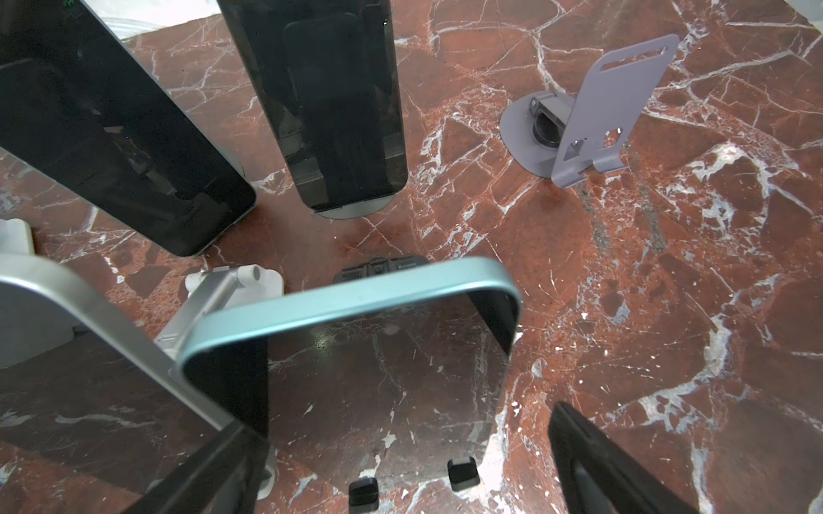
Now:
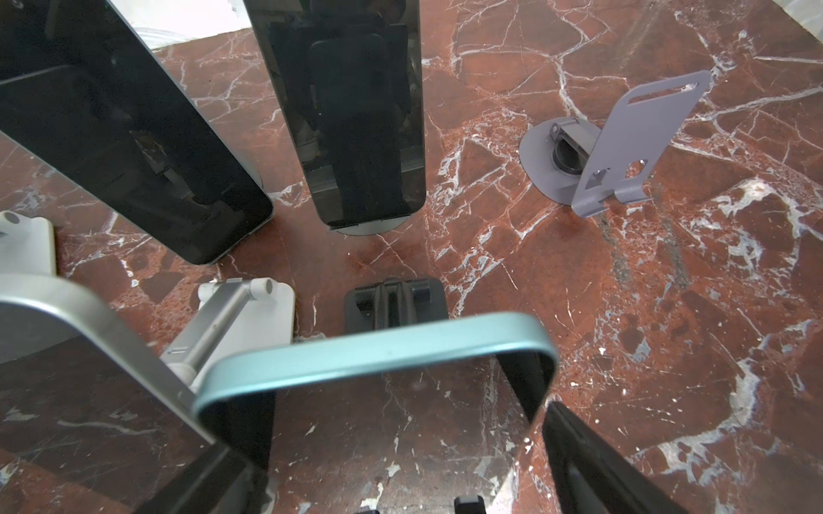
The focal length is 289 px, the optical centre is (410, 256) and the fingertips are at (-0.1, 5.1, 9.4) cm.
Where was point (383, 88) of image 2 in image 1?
[360, 67]
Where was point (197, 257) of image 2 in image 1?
[182, 249]
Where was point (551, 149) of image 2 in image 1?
[530, 124]
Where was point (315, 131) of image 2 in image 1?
[297, 119]
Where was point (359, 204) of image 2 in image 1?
[342, 186]
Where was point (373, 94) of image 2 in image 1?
[350, 74]
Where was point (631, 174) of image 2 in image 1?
[608, 144]
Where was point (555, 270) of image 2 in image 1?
[538, 241]
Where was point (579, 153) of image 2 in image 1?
[557, 126]
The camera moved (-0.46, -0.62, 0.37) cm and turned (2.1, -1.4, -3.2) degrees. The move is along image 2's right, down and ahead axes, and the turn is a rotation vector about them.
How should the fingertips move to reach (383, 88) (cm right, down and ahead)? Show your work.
In image 1: (360, 67)
Lens distortion: small
Without the rotation = (360, 67) rotated by (-2.1, 1.4, 3.2) degrees = (378, 80)
Shift in y = 80 - 88 = -8 px, too small to triangulate
Depth by eye ~ 14.3 cm
Right of the camera ~ -1.3 cm
Down from the camera ~ -7.8 cm
From the fingertips = (right, down, depth) - fingertips = (-1.3, -7.8, 14.3) - (-0.1, 5.1, 9.4) = (-1.2, -12.9, 4.9) cm
Would closing now pinch that exact spot? no
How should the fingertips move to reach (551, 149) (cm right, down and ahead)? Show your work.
In image 1: (530, 124)
Lens distortion: small
Without the rotation = (530, 124) rotated by (-2.1, 1.4, 3.2) degrees = (543, 142)
Shift in x = 543 - 551 = -8 px, too small to triangulate
Depth by eye ~ 24.9 cm
Right of the camera ~ 12.2 cm
Down from the camera ~ -8.6 cm
From the fingertips = (right, down, depth) - fingertips = (12.2, -8.6, 24.9) - (-0.1, 5.1, 9.4) = (12.3, -13.7, 15.5) cm
Would closing now pinch that exact spot? no
